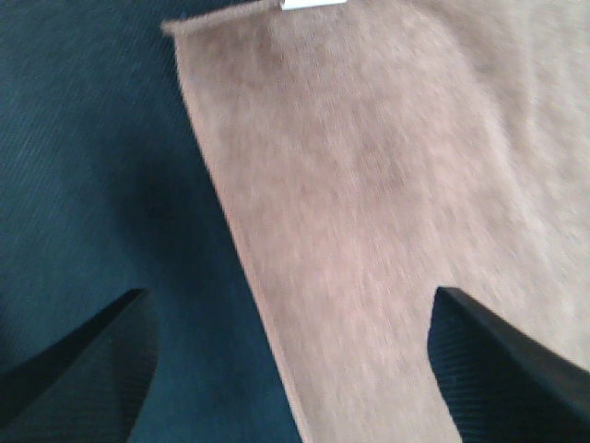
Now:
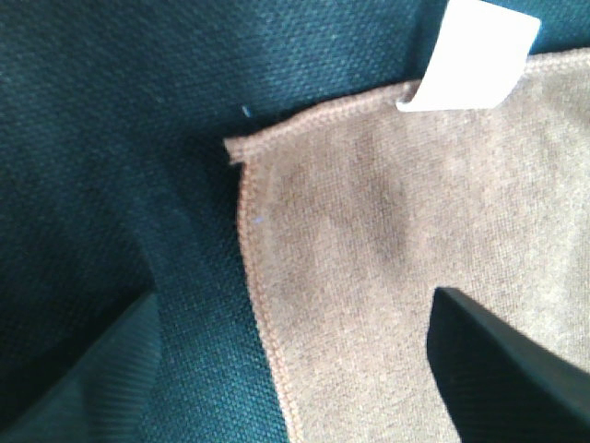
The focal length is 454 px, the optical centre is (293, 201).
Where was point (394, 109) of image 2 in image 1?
[279, 8]
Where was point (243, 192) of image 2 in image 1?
[183, 68]
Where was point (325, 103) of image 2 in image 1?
[231, 6]
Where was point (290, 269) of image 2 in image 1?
[223, 123]
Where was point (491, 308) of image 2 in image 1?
[386, 159]
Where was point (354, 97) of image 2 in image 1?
[251, 2]
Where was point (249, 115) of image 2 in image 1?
[182, 18]
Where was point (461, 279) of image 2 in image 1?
[355, 134]
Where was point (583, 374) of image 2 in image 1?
on the gripper
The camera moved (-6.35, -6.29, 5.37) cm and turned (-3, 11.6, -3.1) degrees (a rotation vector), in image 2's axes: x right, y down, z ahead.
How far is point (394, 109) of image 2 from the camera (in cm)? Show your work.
Same point in image 1: (279, 8)
Lens distortion: small
With the camera's turn undone = (279, 8) rotated by (3, -11.6, 3.1) degrees = (195, -29)
Parallax in x = 195 - 394 = -199 px
Pixels from centre = 195 - 293 = -98 px
Depth = (focal length * move right - pixels from centre * move ahead) / parallax = (454 * (-6.35) - (-98) * 5.37) / (-199) = (-2882.9 - (-526.26)) / (-199) = -2356.64 / (-199) = 11.8 cm
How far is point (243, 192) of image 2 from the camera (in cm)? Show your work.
Same point in image 1: (183, 68)
Lens distortion: small
With the camera's turn undone = (183, 68) rotated by (3, -11.6, 3.1) degrees = (85, 22)
Parallax in y = 22 - 192 = -170 px
Pixels from centre = 22 - 201 = -179 px
Depth = (focal length * move down - pixels from centre * move ahead) / parallax = (454 * (-6.29) - (-179) * 5.37) / (-170) = (-2855.66 - (-961.23)) / (-170) = -1894.43 / (-170) = 11.1 cm
